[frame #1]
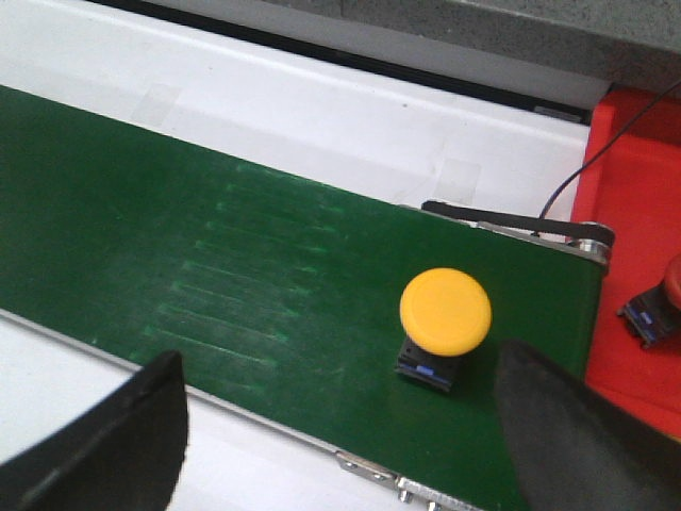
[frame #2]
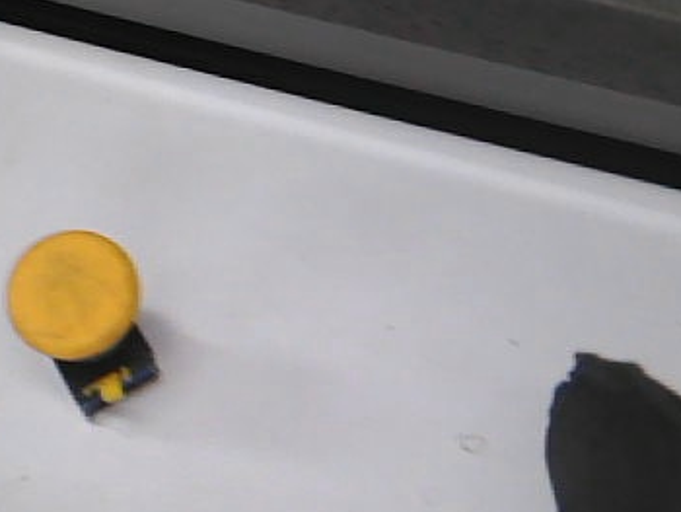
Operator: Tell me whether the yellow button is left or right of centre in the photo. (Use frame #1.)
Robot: right
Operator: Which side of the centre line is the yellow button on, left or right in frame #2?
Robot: left
